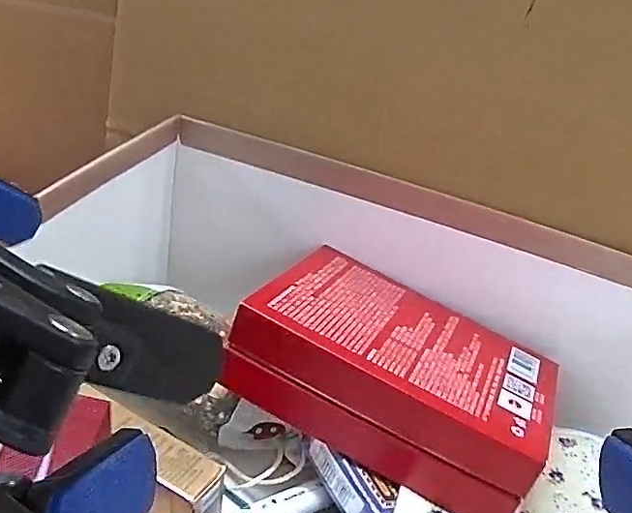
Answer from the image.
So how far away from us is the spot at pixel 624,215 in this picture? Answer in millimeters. I'd say 320 millimeters.
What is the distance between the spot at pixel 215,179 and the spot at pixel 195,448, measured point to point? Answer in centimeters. I get 14.9 centimeters.
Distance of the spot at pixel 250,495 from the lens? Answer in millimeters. Estimated at 304 millimeters.
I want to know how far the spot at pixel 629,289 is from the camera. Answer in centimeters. 32.7 centimeters or so.
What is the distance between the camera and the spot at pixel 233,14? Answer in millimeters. Somewhere near 348 millimeters.
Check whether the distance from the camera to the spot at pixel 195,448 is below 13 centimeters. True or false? false
